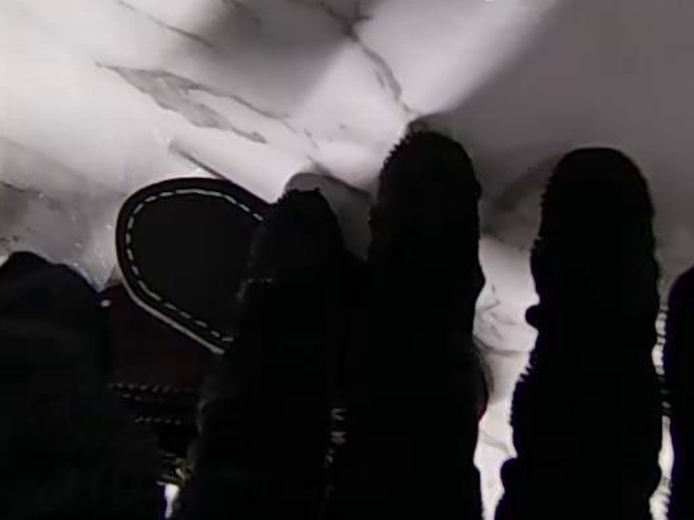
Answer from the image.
[request] Given 8 centimeters, is the surface at column 185, row 334 nearer the camera than that? (Y/N)
[reply] N
[request] The surface at column 236, row 211 — depth? (Unit: cm) Roughly is fine.
[reply] 16
[request] Verify: the surface at column 457, row 63 has smaller depth from the camera than the surface at column 173, row 114. (Y/N)
[reply] Y
